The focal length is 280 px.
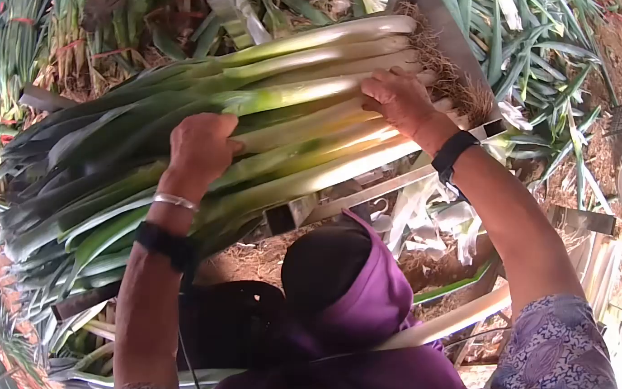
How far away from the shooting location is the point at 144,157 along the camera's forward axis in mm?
339

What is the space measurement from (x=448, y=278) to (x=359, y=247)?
1.853 ft

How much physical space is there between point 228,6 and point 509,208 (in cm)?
39.3

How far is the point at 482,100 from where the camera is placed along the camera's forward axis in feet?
1.06

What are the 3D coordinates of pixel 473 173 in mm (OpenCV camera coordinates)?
(177, -20, 266)

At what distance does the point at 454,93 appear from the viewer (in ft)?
1.23

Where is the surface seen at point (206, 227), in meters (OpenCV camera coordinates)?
(-0.134, 0.043, 0.339)

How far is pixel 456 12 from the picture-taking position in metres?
0.50

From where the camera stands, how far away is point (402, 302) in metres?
0.28

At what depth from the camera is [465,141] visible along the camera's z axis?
0.28m

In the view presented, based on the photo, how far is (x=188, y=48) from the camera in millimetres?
663

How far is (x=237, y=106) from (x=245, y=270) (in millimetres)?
482

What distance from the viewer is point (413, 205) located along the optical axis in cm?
63.0

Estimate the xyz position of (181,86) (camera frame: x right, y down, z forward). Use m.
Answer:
(-0.207, -0.163, 0.380)

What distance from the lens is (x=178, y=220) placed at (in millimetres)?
255

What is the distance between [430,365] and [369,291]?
100mm

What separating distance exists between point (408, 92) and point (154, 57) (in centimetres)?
68.1
